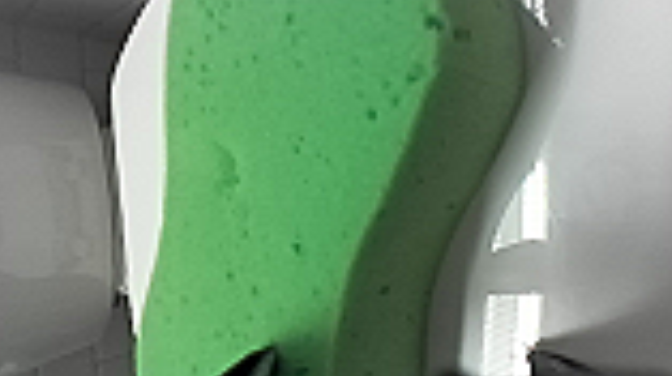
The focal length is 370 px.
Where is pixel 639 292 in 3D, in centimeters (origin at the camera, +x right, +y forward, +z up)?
(7.9, 9.7, -2.7)

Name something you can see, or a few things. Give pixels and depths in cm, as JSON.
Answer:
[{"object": "sponge", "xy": [297, 181], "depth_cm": 10.6}]

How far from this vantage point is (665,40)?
0.310 feet

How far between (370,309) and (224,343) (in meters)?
0.058

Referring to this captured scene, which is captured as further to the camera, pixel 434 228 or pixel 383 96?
pixel 434 228

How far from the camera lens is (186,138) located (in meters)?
0.140

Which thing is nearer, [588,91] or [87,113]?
[588,91]

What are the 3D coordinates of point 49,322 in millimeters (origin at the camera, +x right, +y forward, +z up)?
(-311, 398, -147)

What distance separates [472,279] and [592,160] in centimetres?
5.3

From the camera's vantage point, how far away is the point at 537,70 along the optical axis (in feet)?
0.370

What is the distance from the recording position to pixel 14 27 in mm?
457

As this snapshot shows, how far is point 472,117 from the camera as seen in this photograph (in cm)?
9.9

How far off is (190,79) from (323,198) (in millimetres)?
74

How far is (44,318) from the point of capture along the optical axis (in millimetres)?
394

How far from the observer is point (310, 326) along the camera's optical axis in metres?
0.107

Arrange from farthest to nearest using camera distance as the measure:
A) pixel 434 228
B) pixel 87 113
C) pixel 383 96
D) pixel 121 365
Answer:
pixel 121 365
pixel 87 113
pixel 434 228
pixel 383 96

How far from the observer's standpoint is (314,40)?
3.85 inches

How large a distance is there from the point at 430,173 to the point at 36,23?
565 mm
